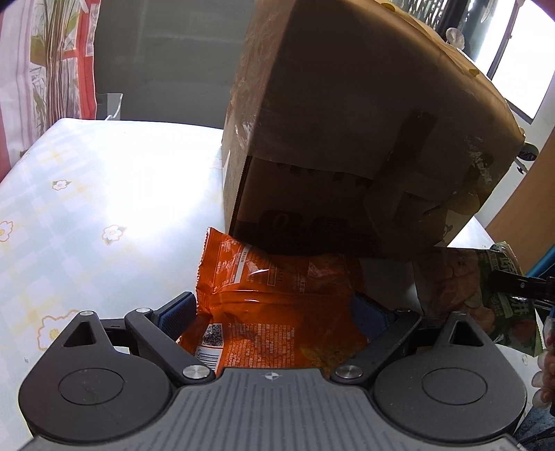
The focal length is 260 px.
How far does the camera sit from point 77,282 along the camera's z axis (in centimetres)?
15.9

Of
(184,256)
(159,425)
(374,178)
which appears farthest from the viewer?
(184,256)

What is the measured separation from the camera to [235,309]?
0.16 m

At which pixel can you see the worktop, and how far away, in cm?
[104,194], 23.1 cm

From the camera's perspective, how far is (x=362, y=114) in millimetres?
147

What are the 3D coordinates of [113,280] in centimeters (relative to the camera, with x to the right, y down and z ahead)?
(-12.5, 3.5, 17.4)

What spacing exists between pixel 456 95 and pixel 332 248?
18.0 centimetres

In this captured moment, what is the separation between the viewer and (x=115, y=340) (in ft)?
0.27

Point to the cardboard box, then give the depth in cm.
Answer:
[364, 138], 16.2 cm

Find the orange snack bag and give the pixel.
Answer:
(278,298)

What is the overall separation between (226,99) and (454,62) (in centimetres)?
138.4

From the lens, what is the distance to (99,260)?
0.18 metres

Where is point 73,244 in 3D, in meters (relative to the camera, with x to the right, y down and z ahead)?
(-0.176, 0.008, 0.179)

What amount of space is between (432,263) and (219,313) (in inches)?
7.98

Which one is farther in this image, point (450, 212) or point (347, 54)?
point (450, 212)

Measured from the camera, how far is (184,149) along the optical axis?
1.086ft

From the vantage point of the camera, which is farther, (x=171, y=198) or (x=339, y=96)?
(x=171, y=198)

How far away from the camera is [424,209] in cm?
22.3

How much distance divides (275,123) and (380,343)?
0.13 meters

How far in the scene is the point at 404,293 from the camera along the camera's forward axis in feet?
0.83
